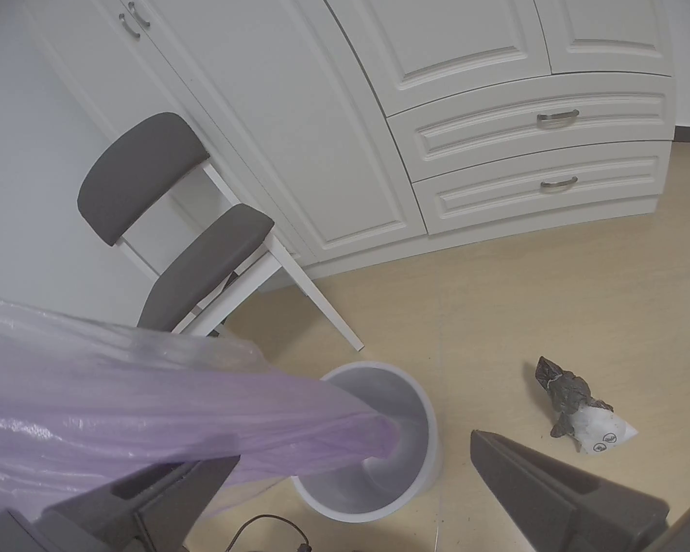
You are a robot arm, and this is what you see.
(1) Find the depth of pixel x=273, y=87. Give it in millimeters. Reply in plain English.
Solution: From the viewpoint of this photo, pixel x=273, y=87 is 523 millimetres away.
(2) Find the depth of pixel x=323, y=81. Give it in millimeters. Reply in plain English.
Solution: From the viewpoint of this photo, pixel x=323, y=81 is 505 millimetres away.
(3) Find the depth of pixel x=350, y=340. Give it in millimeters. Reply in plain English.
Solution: From the viewpoint of this photo, pixel x=350, y=340 is 653 millimetres away.
